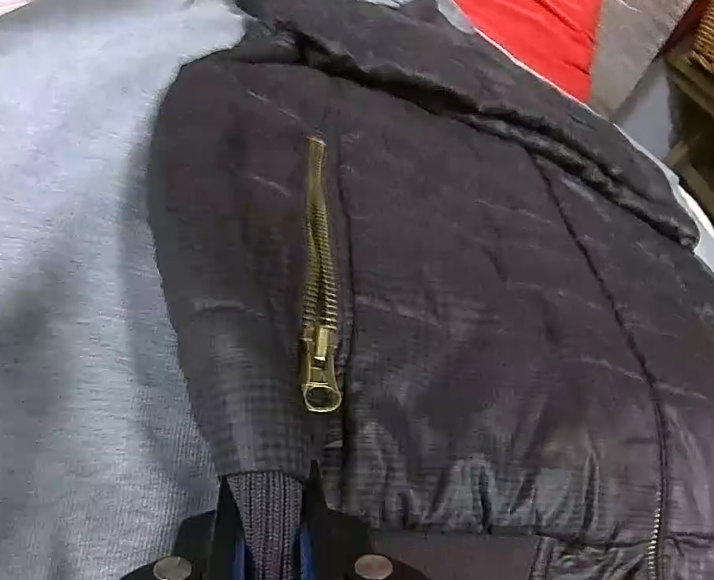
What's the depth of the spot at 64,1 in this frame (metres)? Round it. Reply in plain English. Relative to the camera, the spot at 64,1 sits at a depth of 0.31 metres.
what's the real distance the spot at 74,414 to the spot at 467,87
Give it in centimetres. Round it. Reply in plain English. The segment joining the spot at 74,414 and the spot at 467,87 has a length of 33 centimetres.
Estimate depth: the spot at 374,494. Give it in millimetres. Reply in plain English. The spot at 374,494 sits 125 millimetres from the camera.
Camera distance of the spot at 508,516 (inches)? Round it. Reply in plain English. Seen from the camera, the spot at 508,516 lies at a depth of 5 inches.
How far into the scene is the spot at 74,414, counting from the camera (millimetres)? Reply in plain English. The distance between the lens and the spot at 74,414 is 115 millimetres.
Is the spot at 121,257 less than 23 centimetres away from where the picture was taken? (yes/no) Yes
